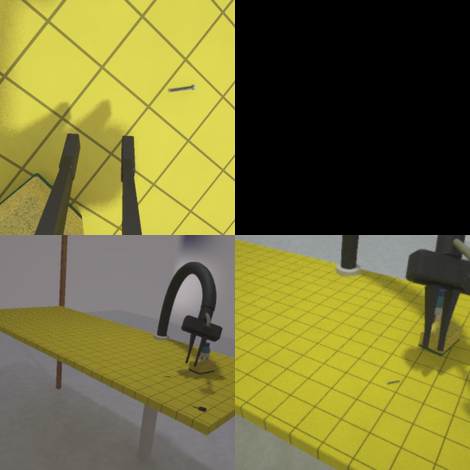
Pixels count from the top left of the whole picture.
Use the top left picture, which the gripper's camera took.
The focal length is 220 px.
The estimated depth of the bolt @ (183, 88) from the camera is 20.9 centimetres.
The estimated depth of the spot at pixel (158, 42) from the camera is 20.0 centimetres.
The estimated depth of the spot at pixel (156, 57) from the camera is 20.2 centimetres.
